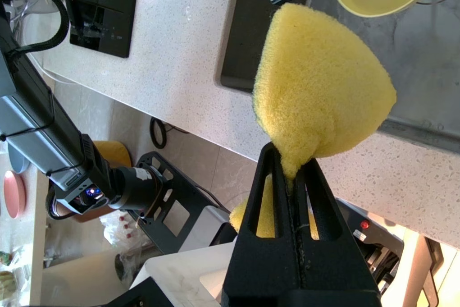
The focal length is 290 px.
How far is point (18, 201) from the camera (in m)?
1.143
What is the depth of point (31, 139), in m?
0.385
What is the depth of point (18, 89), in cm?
34.0
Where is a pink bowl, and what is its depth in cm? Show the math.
Position in the image: (14, 187)
Edge pixels: (12, 171), (16, 216)
Apparent span = sqrt((16 - 12)^2 + (216 - 171)^2) = 45 px
True span: about 18.8 cm
Distance from the camera = focal length * true span / apparent span = 290 * 18.8 / 45 = 121.2 cm
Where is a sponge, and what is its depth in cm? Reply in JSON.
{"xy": [324, 91], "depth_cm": 10.4}
